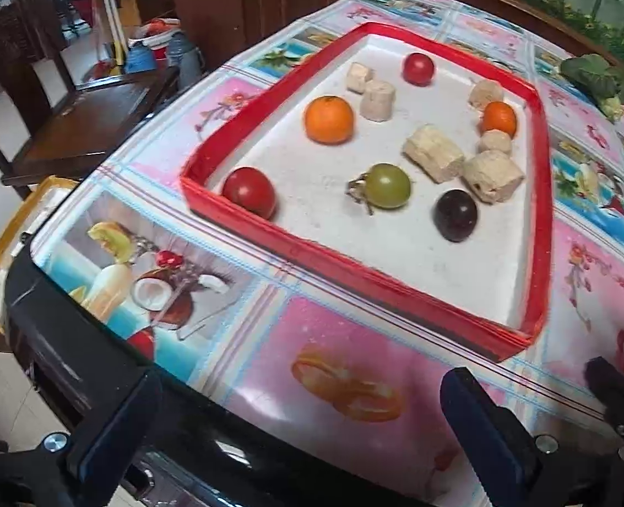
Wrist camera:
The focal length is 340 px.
which nearer the spot at pixel [582, 238] or the spot at pixel [101, 70]: spot at pixel [582, 238]
which nearer the spot at pixel [90, 331] or the spot at pixel [459, 65]: spot at pixel [90, 331]
which nearer the spot at pixel [194, 44] or the spot at pixel [443, 244]: spot at pixel [443, 244]
the spot at pixel [187, 190] observed depth (centimeters): 16.5
the spot at pixel [443, 244]–the spot at pixel [187, 190] distance (centimeters): 14.2
est. distance the spot at pixel [194, 44] to the spot at pixel [90, 331] (centimeters): 170.3
the spot at pixel [459, 65] ↔ the spot at pixel [101, 70] distance (centimeters): 213.3
